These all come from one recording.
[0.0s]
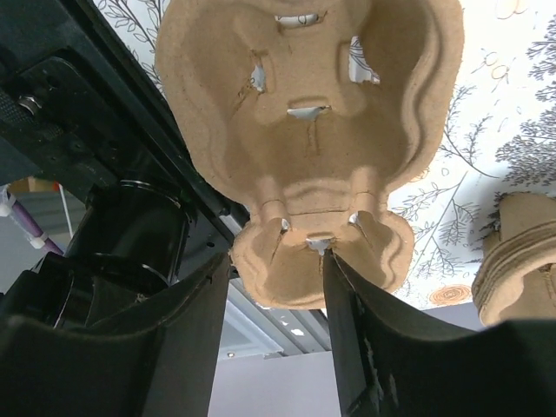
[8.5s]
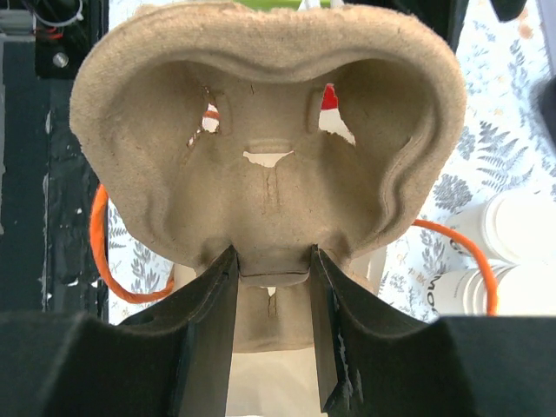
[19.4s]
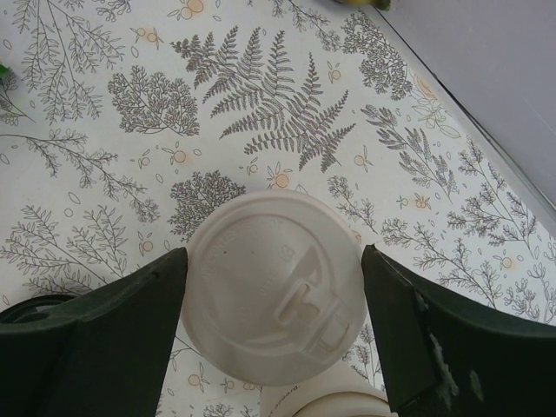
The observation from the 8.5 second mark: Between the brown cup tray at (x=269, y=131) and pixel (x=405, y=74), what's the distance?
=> Roughly 66 mm.
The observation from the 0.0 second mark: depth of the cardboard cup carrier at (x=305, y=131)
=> Roughly 174 mm.
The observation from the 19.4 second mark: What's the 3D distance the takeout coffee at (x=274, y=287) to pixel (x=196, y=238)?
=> Roughly 40 mm.
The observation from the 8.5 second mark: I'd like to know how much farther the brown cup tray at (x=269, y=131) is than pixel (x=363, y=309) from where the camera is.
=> Roughly 61 mm.
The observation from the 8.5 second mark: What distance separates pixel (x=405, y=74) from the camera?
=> Roughly 89 mm.
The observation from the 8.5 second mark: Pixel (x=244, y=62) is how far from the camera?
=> Roughly 78 mm.
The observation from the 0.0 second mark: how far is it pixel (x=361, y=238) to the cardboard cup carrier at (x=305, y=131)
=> Roughly 96 mm.
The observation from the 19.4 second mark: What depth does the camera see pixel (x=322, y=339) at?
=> Roughly 149 mm.
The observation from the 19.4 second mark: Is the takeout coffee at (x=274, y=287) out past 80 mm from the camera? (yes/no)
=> Yes.
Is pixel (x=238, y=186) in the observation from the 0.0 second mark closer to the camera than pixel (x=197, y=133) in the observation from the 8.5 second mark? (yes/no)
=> No.
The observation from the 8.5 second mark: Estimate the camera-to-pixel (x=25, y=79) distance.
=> Roughly 463 mm.
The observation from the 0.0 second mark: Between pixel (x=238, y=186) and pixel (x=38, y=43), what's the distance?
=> Roughly 111 mm.
